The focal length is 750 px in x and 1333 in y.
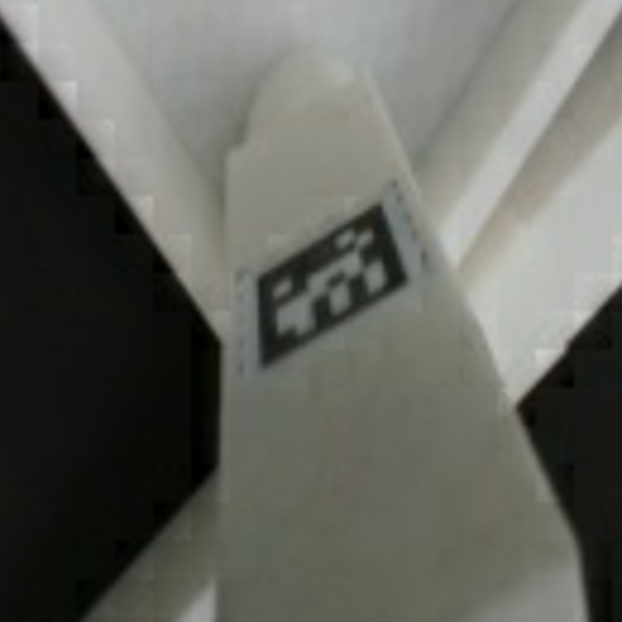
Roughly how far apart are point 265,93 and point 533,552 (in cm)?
12.5

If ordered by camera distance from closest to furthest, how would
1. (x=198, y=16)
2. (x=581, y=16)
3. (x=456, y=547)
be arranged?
(x=456, y=547) → (x=581, y=16) → (x=198, y=16)

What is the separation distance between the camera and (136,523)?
8.13 inches

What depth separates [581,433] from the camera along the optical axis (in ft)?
0.693

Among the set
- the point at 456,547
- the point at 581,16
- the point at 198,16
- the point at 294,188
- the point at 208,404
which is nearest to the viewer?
the point at 456,547

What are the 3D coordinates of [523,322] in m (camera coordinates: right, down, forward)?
(0.049, 0.002, 0.170)

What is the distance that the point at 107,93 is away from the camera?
0.519 feet

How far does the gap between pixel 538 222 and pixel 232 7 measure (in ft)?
0.246

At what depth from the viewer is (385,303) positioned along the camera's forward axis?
9.2cm

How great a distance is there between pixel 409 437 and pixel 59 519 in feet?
0.500

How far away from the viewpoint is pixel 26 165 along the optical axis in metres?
0.182

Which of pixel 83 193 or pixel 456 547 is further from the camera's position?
pixel 83 193

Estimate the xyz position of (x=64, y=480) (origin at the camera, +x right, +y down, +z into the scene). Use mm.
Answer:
(-64, 25, 202)

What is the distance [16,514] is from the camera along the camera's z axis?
0.665 ft

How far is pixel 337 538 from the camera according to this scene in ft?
0.226

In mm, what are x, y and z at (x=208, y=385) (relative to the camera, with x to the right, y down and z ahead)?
(-27, 11, 199)

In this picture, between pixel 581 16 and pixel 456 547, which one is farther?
pixel 581 16

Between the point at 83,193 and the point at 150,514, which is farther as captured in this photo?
the point at 150,514

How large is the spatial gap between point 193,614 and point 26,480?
0.053 m

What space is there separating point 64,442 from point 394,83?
9.9 cm

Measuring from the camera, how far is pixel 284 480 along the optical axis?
7.7cm

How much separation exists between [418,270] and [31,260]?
124 mm

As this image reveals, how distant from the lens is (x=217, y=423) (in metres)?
0.202
